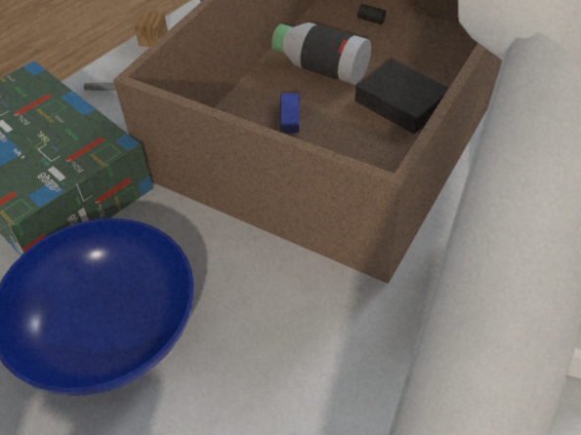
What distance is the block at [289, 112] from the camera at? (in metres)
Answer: 0.683
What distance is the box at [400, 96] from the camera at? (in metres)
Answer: 0.679
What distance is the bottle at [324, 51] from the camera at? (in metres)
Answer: 0.702
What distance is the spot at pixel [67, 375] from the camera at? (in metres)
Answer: 0.510
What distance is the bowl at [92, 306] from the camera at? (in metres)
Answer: 0.555
